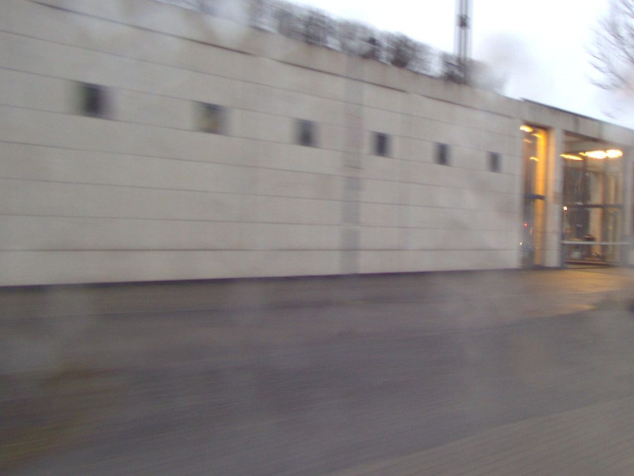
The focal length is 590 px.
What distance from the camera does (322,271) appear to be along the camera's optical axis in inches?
569

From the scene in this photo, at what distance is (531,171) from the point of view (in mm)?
19729

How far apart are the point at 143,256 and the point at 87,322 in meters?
4.21

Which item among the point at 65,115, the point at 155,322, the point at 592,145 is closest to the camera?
the point at 155,322

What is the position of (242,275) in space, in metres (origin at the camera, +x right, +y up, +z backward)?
(-1.62, -0.80, -13.28)

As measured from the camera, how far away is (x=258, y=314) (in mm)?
8898

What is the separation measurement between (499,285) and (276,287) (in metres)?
5.61

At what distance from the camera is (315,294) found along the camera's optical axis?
36.6ft

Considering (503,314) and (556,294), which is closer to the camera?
(503,314)

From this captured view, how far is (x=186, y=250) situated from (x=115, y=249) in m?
1.40

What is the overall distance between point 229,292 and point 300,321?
3.16m

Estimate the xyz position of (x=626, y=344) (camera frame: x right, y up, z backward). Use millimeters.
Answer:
(4070, -1344, -7386)

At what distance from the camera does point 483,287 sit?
43.8 feet

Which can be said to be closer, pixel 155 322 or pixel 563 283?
pixel 155 322

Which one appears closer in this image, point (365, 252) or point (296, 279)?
point (296, 279)

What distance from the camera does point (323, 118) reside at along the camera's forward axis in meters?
14.4

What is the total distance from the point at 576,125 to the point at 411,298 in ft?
43.8

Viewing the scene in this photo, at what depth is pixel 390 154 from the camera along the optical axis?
15694 mm

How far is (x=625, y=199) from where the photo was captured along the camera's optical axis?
942 inches

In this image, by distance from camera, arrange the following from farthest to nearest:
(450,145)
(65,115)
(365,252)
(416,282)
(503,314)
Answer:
(450,145) > (365,252) > (416,282) > (65,115) > (503,314)

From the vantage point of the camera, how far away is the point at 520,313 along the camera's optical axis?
31.8ft

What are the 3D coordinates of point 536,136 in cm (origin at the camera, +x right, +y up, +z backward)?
(761, 339, -1982)

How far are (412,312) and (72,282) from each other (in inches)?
248
